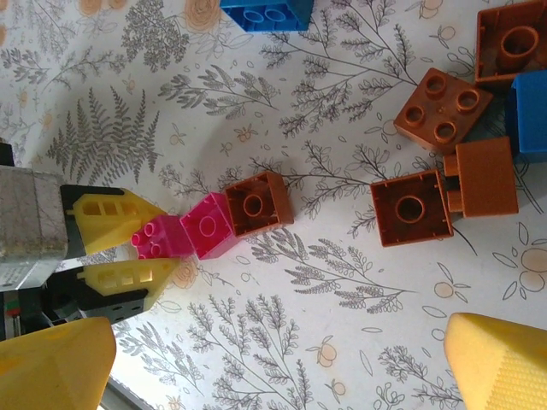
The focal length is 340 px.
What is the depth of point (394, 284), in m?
0.178
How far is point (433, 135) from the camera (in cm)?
15.3
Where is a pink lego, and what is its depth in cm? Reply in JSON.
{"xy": [162, 238], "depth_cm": 22.6}
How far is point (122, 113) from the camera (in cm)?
28.6
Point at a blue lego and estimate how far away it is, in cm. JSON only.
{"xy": [253, 14], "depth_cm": 21.1}
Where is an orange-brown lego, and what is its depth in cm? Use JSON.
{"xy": [441, 111], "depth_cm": 15.3}
